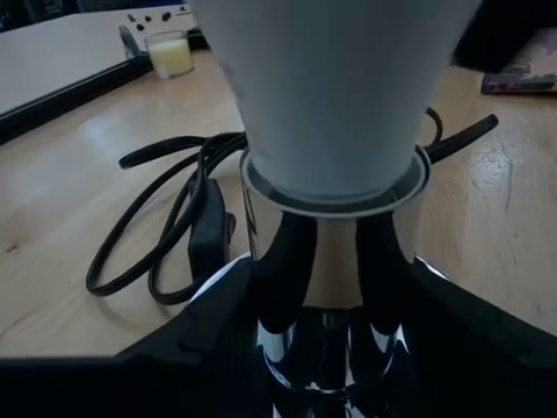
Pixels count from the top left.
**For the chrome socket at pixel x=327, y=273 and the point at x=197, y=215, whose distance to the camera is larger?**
The point at x=197, y=215 sits farther back.

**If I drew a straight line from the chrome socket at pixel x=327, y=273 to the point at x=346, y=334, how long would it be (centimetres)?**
~1.8 cm

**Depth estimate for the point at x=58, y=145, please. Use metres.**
Its depth is about 0.323 m.

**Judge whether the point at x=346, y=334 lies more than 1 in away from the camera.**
yes

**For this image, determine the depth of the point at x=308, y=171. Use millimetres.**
Depth: 71 mm.

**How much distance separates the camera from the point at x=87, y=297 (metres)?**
It's about 0.172 m away.

